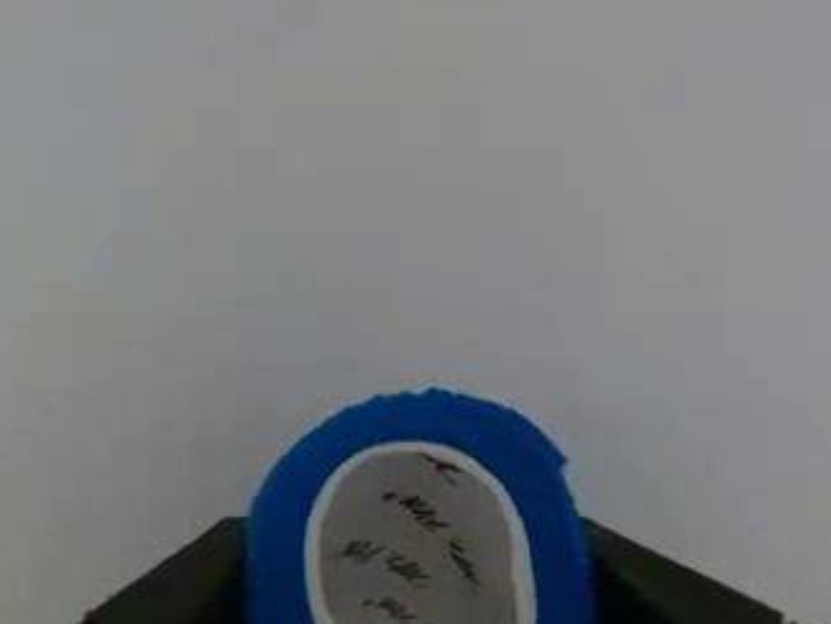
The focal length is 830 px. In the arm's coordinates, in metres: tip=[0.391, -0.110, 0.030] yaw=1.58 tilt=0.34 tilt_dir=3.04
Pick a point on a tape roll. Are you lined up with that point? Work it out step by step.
Tape roll: pixel (418, 615)
Spot straight below the gripper: (400, 550)
Error right in the picture ≈ 0.004 m
Error up in the picture ≈ -0.012 m
Picture right, in the arm's axes = (cos(yaw), sin(yaw)) = (cos(1.58), sin(1.58)) = (-0.009, 1.000)
Picture up, in the arm's axes = (-sin(yaw), cos(yaw)) = (-1.000, -0.009)
Move = error right × picture right + error up × picture up = 0.004 × (-0.009, 1.000) + (-0.012) × (-1.000, -0.009) = (0.012, 0.004) m
New position = tip + move = (0.391, -0.110) + (0.012, 0.004) = (0.403, -0.106) m
Length of the move = √(0.012² + 0.004²) = 0.013 m
Lined up (within 0.02 m)? 0.013 < 0.02, so yes
